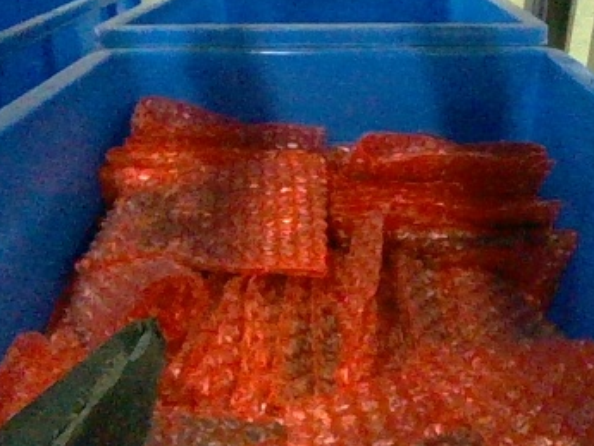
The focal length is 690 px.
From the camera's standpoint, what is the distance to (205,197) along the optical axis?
43.4 centimetres

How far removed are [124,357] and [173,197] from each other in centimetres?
35.6

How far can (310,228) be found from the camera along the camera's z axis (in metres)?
0.39

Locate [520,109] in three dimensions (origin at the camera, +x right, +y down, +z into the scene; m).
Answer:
(0.176, -0.090, 0.525)

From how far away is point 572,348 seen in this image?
278 millimetres

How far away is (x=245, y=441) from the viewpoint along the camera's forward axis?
10.20 inches

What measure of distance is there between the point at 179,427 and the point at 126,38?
1.162 ft

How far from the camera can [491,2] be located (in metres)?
0.66

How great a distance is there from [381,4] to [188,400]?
2.509ft

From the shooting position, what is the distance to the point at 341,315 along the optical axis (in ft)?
1.12

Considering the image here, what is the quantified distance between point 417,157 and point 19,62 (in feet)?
1.20

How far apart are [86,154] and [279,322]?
0.618ft

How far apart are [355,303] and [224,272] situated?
7.3 cm

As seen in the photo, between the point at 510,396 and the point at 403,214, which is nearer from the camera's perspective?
the point at 510,396

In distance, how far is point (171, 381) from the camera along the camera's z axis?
0.965 feet

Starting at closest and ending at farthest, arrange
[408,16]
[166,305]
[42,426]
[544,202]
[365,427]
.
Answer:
[42,426] < [365,427] < [166,305] < [544,202] < [408,16]

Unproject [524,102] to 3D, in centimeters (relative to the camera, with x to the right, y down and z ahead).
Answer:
(17.8, -9.5, 52.2)

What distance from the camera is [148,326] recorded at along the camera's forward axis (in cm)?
9.9

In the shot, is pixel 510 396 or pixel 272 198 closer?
pixel 510 396

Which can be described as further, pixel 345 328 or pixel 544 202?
pixel 544 202

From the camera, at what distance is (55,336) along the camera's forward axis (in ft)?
1.01

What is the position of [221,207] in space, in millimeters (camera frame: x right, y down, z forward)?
(-45, -10, 422)

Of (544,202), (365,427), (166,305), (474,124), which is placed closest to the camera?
(365,427)
